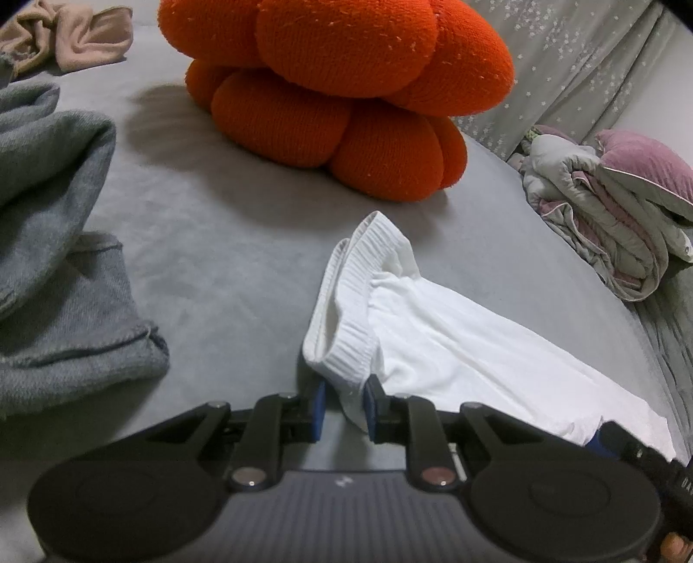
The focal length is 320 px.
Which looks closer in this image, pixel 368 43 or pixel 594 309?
pixel 368 43

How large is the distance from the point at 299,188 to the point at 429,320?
0.150 m

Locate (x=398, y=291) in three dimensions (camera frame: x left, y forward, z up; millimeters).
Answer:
(-35, 202, 7)

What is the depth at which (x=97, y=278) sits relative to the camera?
10.9 centimetres

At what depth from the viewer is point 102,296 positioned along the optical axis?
102 millimetres

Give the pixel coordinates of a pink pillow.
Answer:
[646,163]

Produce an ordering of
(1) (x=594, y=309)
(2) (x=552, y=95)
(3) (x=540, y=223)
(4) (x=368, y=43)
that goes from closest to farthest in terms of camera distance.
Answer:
1. (4) (x=368, y=43)
2. (1) (x=594, y=309)
3. (3) (x=540, y=223)
4. (2) (x=552, y=95)

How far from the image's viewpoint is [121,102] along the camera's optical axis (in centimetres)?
23.3

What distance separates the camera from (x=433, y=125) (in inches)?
11.77

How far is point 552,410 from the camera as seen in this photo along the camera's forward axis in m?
0.211

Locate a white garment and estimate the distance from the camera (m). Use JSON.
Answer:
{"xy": [455, 346], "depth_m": 0.201}

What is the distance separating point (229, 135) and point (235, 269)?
15.6 cm

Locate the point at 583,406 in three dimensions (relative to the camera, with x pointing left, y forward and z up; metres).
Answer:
(-0.228, 0.232, -0.098)

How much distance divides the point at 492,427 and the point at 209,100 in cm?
35.1

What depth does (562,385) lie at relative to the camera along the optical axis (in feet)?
0.775

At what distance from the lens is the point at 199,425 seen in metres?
0.076

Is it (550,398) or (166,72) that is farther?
(166,72)

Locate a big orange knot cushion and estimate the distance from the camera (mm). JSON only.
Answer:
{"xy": [338, 87], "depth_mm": 178}

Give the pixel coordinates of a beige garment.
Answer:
(65, 34)

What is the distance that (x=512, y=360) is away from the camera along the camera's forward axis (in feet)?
0.737

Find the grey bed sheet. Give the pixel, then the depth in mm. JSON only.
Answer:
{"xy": [216, 259], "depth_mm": 170}

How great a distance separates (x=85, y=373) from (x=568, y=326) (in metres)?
0.445
